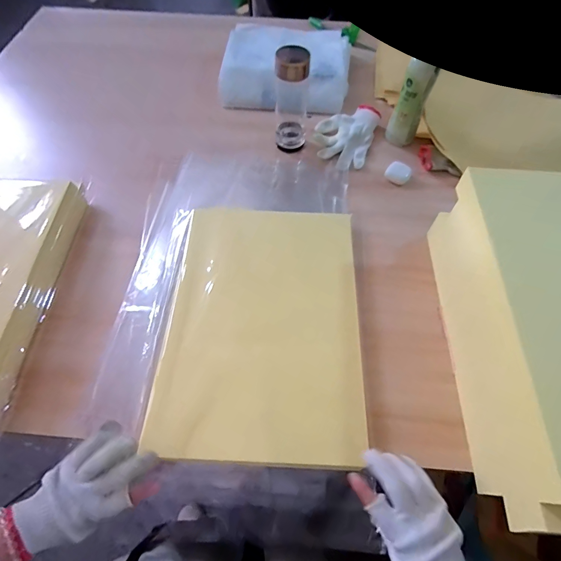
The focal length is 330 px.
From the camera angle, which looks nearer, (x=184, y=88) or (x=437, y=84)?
(x=437, y=84)

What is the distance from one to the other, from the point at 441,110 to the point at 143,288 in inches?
26.86

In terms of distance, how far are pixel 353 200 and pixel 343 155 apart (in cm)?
12.5

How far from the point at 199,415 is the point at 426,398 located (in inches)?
12.99

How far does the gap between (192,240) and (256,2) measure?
5.930 feet

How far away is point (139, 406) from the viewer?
465mm

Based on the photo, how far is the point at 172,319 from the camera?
0.521 metres

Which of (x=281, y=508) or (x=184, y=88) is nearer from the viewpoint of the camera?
(x=281, y=508)

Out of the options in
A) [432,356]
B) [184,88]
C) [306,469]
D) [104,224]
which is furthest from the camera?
[184,88]

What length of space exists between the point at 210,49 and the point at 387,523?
1.253m

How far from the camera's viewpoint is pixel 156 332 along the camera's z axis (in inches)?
20.54

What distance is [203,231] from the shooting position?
0.604 meters

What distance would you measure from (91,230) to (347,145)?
553mm

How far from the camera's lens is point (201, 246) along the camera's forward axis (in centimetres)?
58.7

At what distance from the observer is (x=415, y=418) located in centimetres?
47.8

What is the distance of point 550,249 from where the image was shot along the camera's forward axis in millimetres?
549

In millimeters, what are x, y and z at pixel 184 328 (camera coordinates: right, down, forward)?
(-147, 73, 508)

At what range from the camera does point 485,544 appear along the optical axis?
2.563 feet

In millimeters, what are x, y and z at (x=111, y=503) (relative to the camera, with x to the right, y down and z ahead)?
(-199, 262, 390)

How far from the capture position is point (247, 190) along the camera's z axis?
2.218ft

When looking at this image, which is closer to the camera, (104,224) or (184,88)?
(104,224)

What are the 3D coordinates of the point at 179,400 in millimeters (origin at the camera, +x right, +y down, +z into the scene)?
(-139, 166, 459)

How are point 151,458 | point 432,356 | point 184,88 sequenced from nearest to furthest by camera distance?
1. point 151,458
2. point 432,356
3. point 184,88
